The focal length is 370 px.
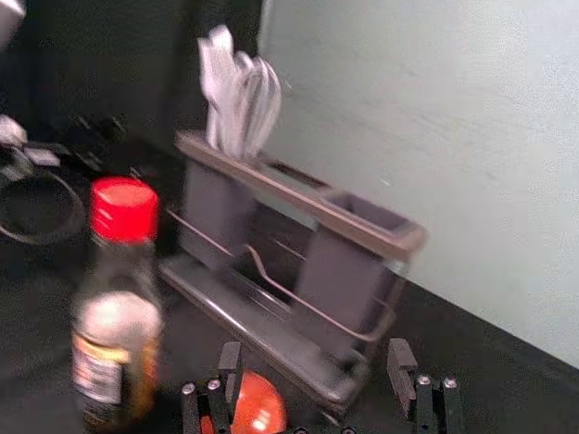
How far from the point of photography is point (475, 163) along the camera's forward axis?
71.2 centimetres

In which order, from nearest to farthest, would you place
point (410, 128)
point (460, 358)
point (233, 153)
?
point (233, 153), point (460, 358), point (410, 128)

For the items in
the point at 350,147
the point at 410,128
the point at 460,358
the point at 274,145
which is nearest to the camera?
the point at 460,358

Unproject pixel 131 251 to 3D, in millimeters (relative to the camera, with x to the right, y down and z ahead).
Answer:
(-82, 18, 189)

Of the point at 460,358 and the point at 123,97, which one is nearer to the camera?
the point at 460,358

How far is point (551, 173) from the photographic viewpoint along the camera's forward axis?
648 millimetres

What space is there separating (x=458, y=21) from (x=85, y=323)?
30.10 inches

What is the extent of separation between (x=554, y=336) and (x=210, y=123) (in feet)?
2.501

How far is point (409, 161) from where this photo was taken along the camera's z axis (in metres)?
0.784

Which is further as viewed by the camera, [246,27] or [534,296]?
[246,27]

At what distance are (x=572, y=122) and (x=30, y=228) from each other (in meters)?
0.828

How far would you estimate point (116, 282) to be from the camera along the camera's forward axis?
196 mm

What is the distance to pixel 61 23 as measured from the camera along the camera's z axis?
69.2cm

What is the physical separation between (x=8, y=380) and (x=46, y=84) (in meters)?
0.659

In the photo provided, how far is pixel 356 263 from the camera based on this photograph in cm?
26.5

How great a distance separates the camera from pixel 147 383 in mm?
243

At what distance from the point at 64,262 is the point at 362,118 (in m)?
0.651

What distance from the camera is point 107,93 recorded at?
2.629ft

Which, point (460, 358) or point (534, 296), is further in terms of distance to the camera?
point (534, 296)

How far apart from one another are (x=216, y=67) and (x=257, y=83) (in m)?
0.040

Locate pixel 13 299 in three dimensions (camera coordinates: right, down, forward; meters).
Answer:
(-0.253, 0.076, 0.331)

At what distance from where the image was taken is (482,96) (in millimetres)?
679

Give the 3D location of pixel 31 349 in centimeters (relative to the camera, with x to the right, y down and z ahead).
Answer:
(-20.8, 10.7, 29.2)
